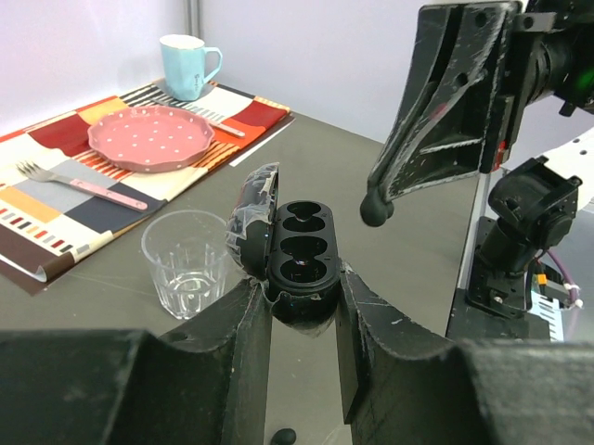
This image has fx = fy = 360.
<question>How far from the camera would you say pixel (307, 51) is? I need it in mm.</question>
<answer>771 millimeters from the camera.</answer>
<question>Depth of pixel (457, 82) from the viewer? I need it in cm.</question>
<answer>Somewhere near 20.9 centimeters.</answer>
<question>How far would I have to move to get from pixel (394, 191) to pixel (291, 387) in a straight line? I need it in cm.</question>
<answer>17.2 centimeters</answer>
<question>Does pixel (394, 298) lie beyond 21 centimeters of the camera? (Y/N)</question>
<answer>Y</answer>
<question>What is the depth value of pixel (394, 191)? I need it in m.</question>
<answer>0.216 meters.</answer>
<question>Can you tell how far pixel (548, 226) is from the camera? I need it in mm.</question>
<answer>403 millimeters.</answer>
